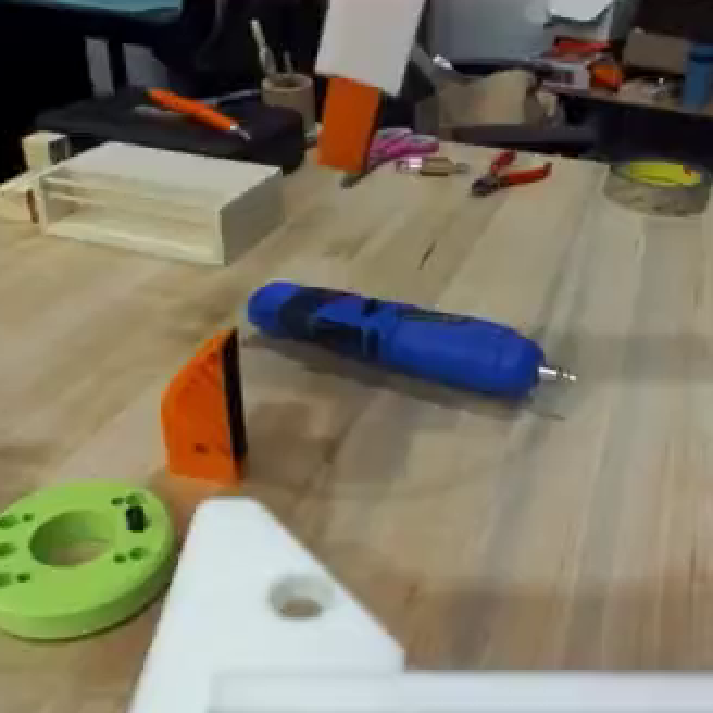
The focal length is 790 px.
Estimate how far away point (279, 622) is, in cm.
12.9
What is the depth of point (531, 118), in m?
1.561
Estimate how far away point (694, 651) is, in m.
0.348
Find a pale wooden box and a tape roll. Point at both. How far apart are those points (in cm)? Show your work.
Pale wooden box: pixel (153, 198), depth ≈ 65.7 cm
Tape roll: pixel (661, 185), depth ≈ 79.1 cm
Gap across the image ≈ 46.9 cm
Depth gap = 79.1 − 65.7 = 13.4 cm
Total distance = √(gap across the image² + depth gap²) = √(46.9² + 13.4²) = 48.8 cm
